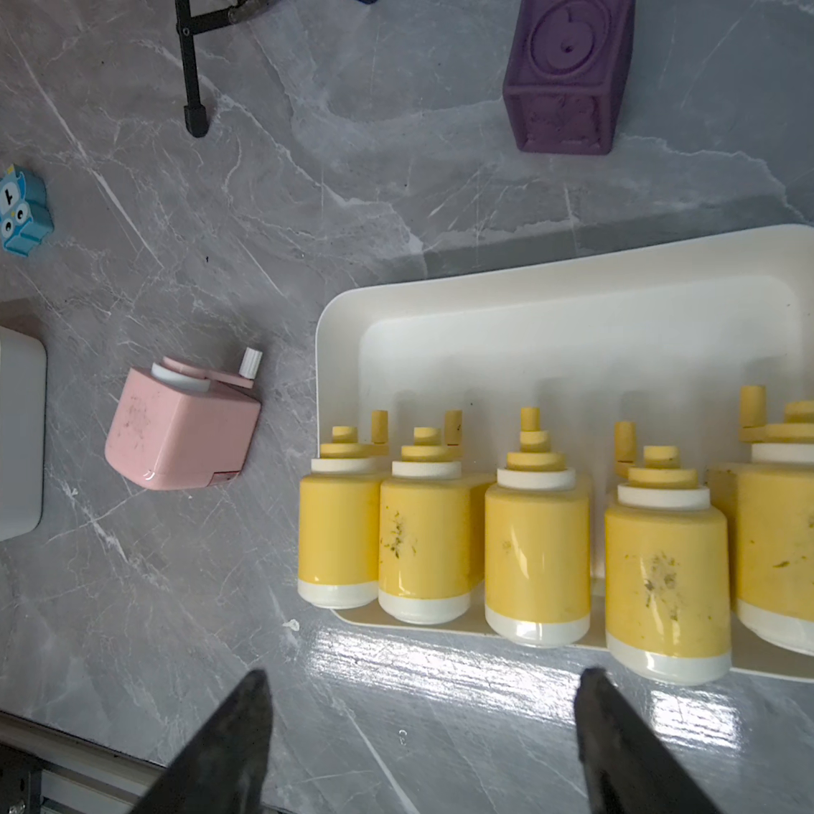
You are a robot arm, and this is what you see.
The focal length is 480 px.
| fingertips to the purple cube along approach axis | 0.23m |
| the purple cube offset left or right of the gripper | 0.07m to the right |
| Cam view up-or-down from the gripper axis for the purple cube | Up |
